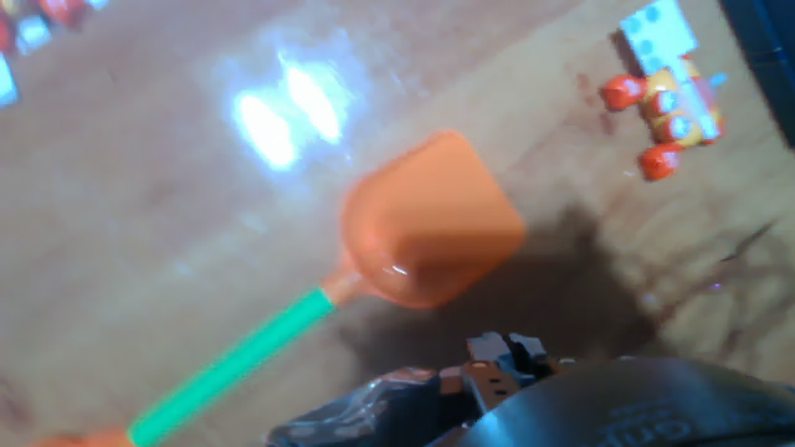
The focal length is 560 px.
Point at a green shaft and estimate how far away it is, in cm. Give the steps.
Location: (208, 385)
Edges: (220, 357), (239, 382)
Apparent size = √((239 - 220)² + (382 - 357)²) = 31 px
True size ≈ 2.0 cm
Depth = focal length × true size / apparent size = 560 × 2.0 / 31 = 36.1 cm
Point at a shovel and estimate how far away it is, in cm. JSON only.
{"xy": [431, 221], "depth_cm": 37.5}
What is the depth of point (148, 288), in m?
0.365
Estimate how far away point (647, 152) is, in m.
0.389
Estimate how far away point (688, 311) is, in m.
0.398
